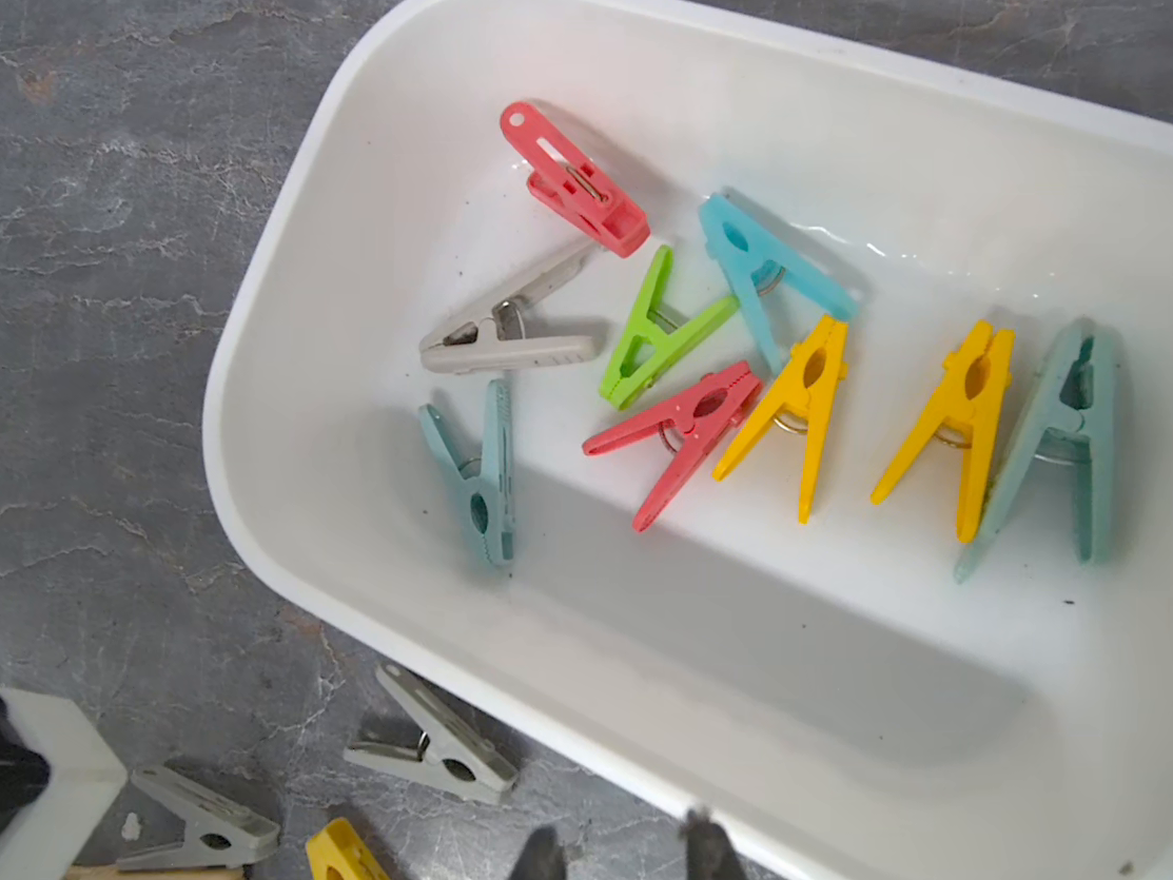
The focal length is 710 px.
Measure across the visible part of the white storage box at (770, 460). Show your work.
True span ≈ 16.2 cm
Opposite edges: (643, 798), (921, 61)
Span in the image = √((921 - 643)² + (798 - 61)²) = 788 px
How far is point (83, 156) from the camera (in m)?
0.301
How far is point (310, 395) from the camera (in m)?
0.206
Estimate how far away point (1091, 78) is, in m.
0.214
